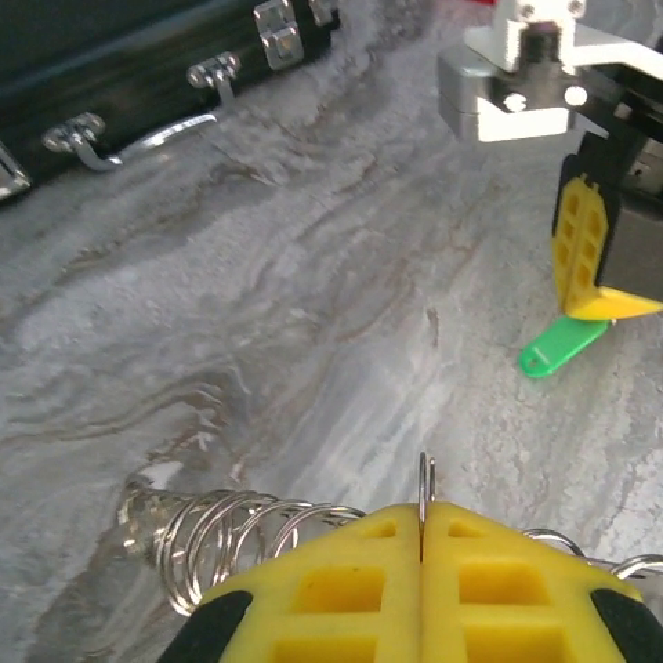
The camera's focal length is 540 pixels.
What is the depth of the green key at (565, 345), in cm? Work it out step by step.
Actual size ≈ 1.8 cm
Edges: (550, 326), (574, 357)
Size in the image = sqrt((574 - 550)^2 + (357 - 326)^2) = 39 px
Distance = focal length * actual size / size in the image = 540 * 1.8 / 39 = 24.9 cm
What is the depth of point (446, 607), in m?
0.061
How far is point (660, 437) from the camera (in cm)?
23.9
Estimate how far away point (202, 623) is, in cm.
5.8
